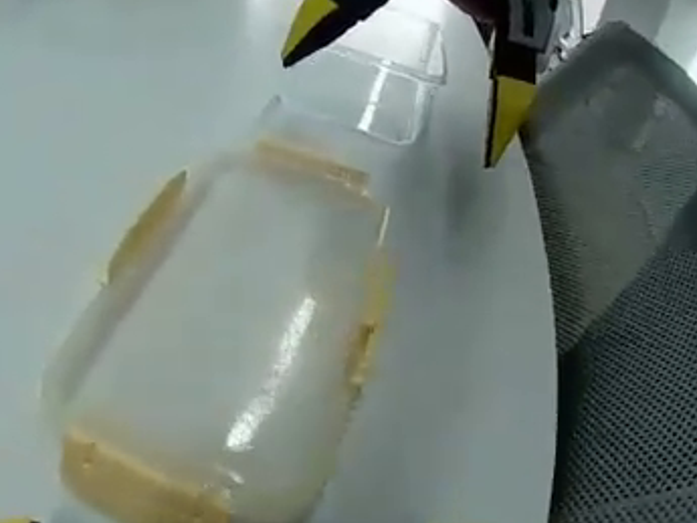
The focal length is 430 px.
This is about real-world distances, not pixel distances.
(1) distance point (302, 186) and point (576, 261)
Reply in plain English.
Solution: 20.6cm
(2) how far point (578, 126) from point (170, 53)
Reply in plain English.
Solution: It's about 37.8cm.
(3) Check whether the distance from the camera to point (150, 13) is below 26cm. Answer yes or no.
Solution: No
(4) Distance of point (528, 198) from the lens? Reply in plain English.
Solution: Roughly 30.5cm.
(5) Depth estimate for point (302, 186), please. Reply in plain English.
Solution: 23.7cm, roughly.
